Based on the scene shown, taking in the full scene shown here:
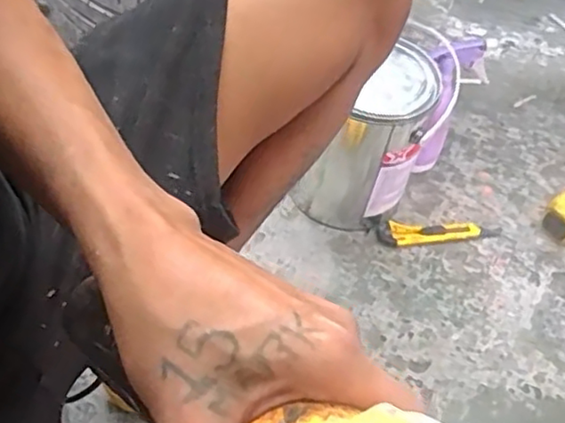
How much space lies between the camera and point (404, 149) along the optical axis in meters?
0.773

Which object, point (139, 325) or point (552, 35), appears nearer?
point (139, 325)

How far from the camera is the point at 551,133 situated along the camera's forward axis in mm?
1064

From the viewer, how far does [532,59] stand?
46.63 inches

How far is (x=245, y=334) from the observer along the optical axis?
0.232 meters

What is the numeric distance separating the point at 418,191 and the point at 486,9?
0.515 metres

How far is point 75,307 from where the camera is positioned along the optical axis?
0.325 m

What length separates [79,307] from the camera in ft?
1.065

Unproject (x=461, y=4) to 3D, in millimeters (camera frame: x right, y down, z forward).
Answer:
(345, -401, 1281)

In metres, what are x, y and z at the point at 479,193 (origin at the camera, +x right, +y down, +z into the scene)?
(0.287, -0.027, 0.970)

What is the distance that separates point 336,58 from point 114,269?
0.295 meters

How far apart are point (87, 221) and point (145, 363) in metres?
0.064

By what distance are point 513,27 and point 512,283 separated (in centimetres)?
57.6

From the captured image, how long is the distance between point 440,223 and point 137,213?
0.713 m

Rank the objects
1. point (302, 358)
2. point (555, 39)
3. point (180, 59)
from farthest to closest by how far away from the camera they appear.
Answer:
1. point (555, 39)
2. point (180, 59)
3. point (302, 358)

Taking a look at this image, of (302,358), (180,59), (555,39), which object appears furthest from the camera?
(555,39)

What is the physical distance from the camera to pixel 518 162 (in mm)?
1020

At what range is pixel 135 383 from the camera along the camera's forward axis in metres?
0.237

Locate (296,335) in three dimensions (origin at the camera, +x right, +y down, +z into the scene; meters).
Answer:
(0.005, 0.044, 0.233)

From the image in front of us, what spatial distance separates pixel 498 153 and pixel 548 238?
169 mm

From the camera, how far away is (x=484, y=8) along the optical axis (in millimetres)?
1274

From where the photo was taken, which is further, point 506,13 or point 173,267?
point 506,13

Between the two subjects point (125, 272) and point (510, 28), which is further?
point (510, 28)
